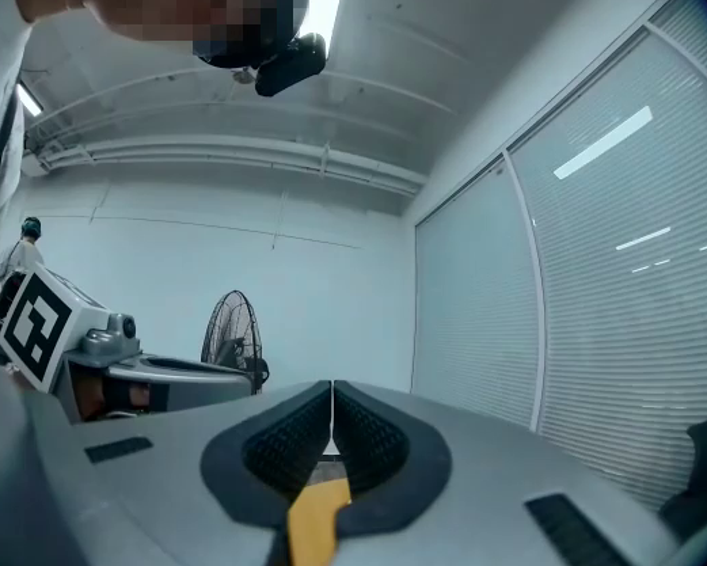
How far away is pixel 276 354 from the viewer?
1653mm

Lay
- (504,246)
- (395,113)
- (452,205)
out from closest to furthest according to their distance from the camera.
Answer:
(504,246) < (452,205) < (395,113)

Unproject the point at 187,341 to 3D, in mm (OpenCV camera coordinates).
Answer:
(-1469, 537, 1460)

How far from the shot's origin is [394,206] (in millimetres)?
2282

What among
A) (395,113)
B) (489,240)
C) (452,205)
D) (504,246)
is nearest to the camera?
(504,246)

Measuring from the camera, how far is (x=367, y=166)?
1.665m

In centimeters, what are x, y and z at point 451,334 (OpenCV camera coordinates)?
(67.1, 35.1, 133.2)

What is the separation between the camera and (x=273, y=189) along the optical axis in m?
1.954

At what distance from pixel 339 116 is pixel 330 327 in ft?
6.830

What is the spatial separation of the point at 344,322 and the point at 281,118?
7.665ft

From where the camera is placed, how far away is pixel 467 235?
1284mm

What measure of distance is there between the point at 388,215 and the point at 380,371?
1.631 metres

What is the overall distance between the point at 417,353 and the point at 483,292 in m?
0.820

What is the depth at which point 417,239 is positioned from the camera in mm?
1920

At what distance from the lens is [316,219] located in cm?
200.7

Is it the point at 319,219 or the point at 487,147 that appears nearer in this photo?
the point at 487,147

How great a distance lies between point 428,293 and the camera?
1668 mm

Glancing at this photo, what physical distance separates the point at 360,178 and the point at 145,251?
7.512 ft

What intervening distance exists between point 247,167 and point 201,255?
1.121 meters

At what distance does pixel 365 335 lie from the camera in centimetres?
185.5

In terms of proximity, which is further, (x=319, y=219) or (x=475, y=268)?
(x=319, y=219)

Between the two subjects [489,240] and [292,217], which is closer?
[489,240]

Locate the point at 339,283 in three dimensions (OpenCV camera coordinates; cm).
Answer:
(-12.6, 0.1, 191.4)
